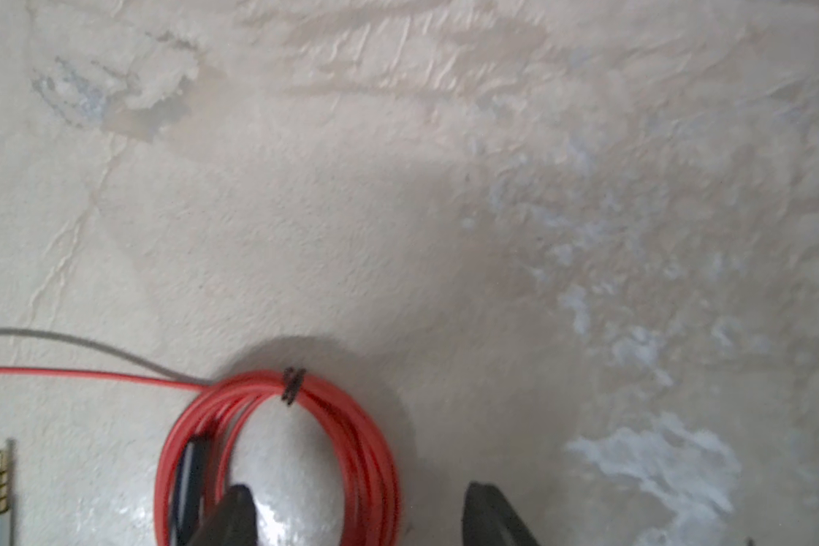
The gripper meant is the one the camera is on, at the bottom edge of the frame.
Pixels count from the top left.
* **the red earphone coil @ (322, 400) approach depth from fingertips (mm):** 20
